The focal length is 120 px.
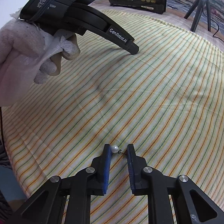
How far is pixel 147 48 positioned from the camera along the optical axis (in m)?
0.18

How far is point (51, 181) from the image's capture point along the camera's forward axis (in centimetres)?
6.0

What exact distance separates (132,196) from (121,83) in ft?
0.45

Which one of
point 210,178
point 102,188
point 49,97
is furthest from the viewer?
point 49,97

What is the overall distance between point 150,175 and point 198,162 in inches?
3.26

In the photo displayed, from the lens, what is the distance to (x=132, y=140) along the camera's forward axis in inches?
4.76

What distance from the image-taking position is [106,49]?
188 mm

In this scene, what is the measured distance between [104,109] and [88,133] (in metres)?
0.03

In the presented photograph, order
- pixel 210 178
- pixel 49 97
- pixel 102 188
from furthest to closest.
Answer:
pixel 49 97
pixel 210 178
pixel 102 188

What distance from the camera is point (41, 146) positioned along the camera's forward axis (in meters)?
0.13

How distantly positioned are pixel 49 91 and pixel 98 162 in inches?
5.41

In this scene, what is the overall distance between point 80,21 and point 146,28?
22.1 centimetres

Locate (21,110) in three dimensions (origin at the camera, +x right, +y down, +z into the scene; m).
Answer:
(-0.156, -0.004, 0.157)

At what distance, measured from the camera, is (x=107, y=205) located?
0.09 meters

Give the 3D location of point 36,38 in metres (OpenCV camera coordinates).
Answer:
(-0.075, -0.072, 0.080)

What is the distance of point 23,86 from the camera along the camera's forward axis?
0.11 metres

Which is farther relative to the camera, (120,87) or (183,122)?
(120,87)

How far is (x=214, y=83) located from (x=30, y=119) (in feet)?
1.00

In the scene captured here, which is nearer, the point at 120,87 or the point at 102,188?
the point at 102,188

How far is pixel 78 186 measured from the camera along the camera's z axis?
60mm

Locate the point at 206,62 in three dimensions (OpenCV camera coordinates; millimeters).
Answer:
(183, -101, 161)

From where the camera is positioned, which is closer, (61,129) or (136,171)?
(136,171)

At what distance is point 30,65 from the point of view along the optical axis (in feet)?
0.32
